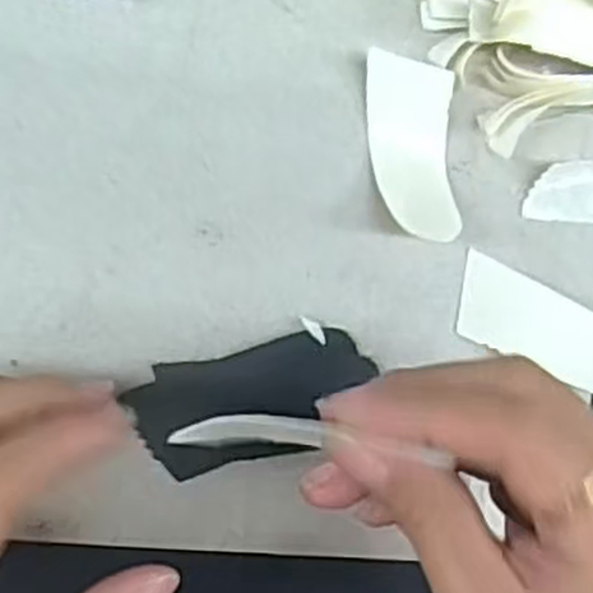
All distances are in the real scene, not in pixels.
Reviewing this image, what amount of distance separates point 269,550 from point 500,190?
0.144 m

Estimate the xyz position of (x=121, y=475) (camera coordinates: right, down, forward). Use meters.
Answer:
(-0.056, 0.057, 0.300)

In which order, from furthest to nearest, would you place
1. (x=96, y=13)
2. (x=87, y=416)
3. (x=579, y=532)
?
(x=96, y=13) > (x=87, y=416) > (x=579, y=532)

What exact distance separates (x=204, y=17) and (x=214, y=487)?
0.505 ft

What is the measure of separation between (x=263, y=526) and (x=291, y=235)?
9.6cm

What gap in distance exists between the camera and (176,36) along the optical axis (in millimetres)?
300

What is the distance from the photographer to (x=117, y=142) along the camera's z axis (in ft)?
0.973

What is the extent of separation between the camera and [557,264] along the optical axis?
0.331 m

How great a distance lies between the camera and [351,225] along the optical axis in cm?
31.4

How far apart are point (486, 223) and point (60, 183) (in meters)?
0.144

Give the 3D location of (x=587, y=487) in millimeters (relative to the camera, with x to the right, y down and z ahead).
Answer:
(62, 41, 205)

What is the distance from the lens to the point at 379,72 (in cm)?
30.4

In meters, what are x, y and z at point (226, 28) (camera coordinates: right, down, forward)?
(-0.023, -0.088, 0.303)

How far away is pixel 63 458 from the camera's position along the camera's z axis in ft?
0.757

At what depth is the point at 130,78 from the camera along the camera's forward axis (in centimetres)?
29.7

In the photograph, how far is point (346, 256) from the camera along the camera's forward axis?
1.029ft

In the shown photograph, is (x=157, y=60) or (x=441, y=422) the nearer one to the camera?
(x=441, y=422)

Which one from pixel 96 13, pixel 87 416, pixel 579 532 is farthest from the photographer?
pixel 96 13

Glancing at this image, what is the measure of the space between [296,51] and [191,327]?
0.321 ft

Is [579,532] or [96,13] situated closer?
[579,532]

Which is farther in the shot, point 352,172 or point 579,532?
point 352,172

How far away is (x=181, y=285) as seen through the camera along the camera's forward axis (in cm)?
30.4

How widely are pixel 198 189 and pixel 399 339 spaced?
0.085 metres
